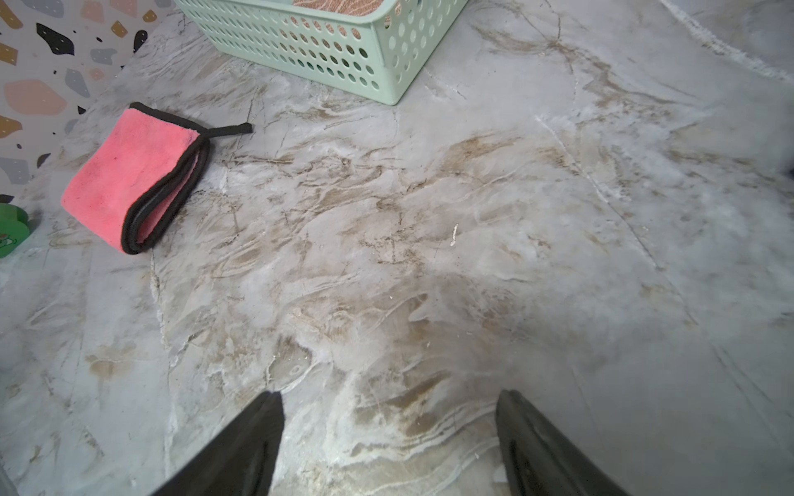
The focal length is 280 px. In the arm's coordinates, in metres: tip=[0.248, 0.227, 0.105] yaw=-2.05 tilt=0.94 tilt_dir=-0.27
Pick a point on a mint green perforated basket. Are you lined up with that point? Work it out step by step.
Mint green perforated basket: at (365, 56)
Going straight down, the gripper lands at: (431, 398)
Error right in the picture ≈ -0.034 m
Error up in the picture ≈ 0.244 m
Picture right, in the arm's axes = (cos(yaw), sin(yaw)) = (cos(-2.05), sin(-2.05)) = (-0.461, -0.887)
Picture up, in the arm's axes = (-sin(yaw), cos(yaw)) = (0.887, -0.461)
Move = error right × picture right + error up × picture up = -0.034 × (-0.461, -0.887) + 0.244 × (0.887, -0.461) = (0.232, -0.082) m
Target = tip + move = (0.248, 0.227) + (0.232, -0.082) = (0.480, 0.145) m
Length of the move = √(0.232² + (-0.082)²) = 0.246 m
Lined up (within 0.02 m)? 0.246 ≥ 0.02, so no
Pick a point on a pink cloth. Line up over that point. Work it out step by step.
Pink cloth: at (139, 153)
Going straight down, the gripper lands at: (431, 398)
Error right in the picture ≈ -0.319 m
Error up in the picture ≈ 0.231 m
Picture right, in the arm's axes = (cos(yaw), sin(yaw)) = (cos(-2.05), sin(-2.05)) = (-0.461, -0.887)
Picture up, in the arm's axes = (-sin(yaw), cos(yaw)) = (0.887, -0.461)
Move = error right × picture right + error up × picture up = -0.319 × (-0.461, -0.887) + 0.231 × (0.887, -0.461) = (0.352, 0.176) m
Target = tip + move = (0.248, 0.227) + (0.352, 0.176) = (0.600, 0.403) m
Length of the move = √(0.352² + 0.176²) = 0.394 m
Lined up to begin with (within 0.02 m)? 0.394 ≥ 0.02, so no
